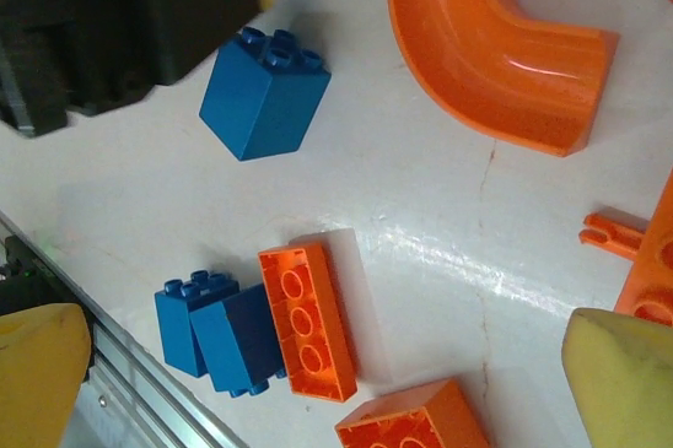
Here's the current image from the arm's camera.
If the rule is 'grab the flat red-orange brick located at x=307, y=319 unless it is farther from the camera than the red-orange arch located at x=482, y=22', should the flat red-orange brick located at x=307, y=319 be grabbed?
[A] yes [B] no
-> [B] no
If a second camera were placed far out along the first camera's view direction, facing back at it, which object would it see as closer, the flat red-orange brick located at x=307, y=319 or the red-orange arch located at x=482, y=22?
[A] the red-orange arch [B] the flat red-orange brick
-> [B] the flat red-orange brick
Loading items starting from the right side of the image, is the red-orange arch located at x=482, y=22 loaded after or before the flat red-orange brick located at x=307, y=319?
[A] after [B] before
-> [B] before
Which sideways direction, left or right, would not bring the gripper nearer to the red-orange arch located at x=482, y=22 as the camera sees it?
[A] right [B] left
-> [B] left
